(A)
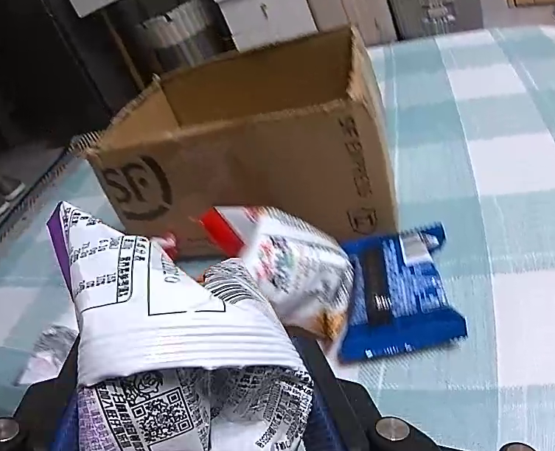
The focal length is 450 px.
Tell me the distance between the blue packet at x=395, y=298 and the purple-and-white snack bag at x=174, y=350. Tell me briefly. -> Around 19.0 centimetres.
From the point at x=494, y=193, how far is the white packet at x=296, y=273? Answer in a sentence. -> I'd say 19.1 centimetres.
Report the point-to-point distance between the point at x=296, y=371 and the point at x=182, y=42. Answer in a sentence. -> My estimate is 217.8 centimetres.
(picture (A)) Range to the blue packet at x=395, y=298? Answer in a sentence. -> The blue packet at x=395, y=298 sits about 25.8 centimetres away.
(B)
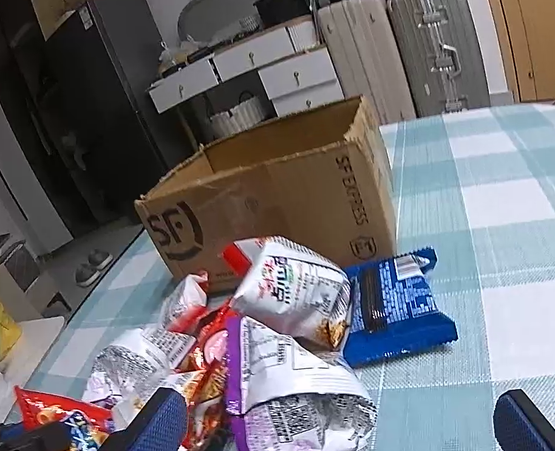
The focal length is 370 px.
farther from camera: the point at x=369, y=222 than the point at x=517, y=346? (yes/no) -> Yes
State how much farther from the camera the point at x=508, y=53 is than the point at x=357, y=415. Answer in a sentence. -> The point at x=508, y=53 sits 169.0 centimetres further back.
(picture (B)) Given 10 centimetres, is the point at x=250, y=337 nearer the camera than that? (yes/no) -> No
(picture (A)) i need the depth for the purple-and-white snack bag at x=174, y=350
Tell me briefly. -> Around 9.3 centimetres.
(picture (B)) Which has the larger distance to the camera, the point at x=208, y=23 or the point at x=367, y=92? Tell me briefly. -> Looks like the point at x=208, y=23.
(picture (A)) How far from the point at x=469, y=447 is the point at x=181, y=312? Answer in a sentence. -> I get 18.5 centimetres.
